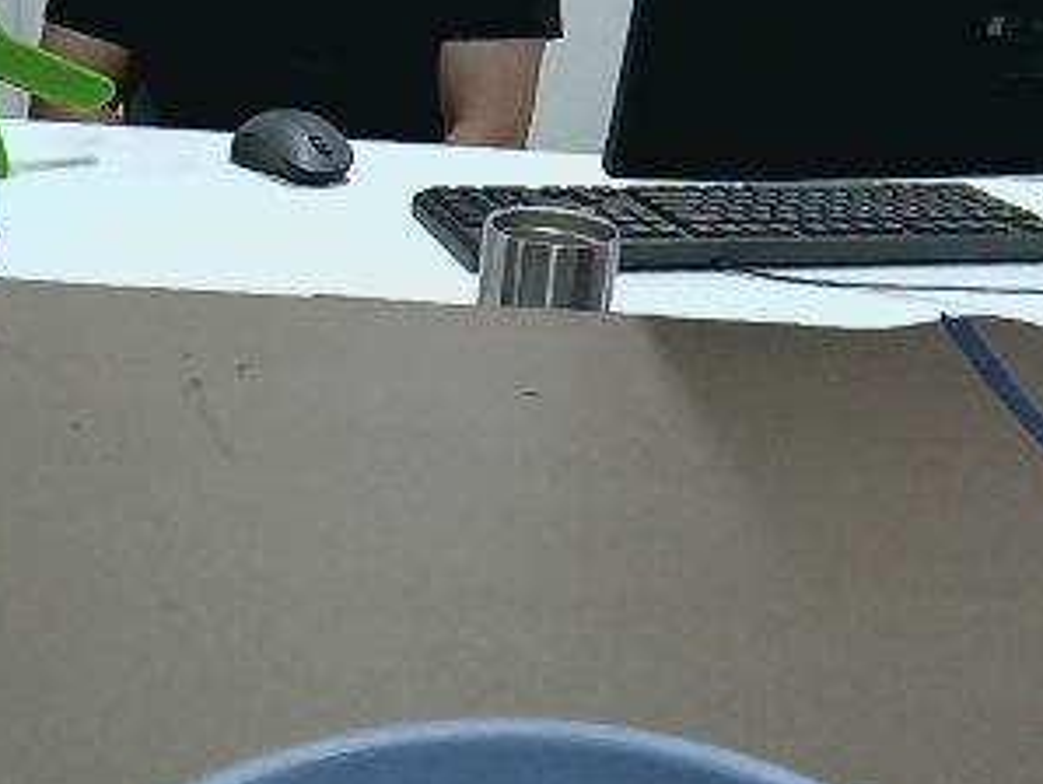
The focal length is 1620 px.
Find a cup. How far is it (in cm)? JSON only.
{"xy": [544, 257], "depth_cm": 66.0}
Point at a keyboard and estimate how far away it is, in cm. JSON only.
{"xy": [841, 222], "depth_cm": 110.7}
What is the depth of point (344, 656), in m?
0.394
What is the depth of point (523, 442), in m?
0.517
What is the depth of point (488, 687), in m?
0.384
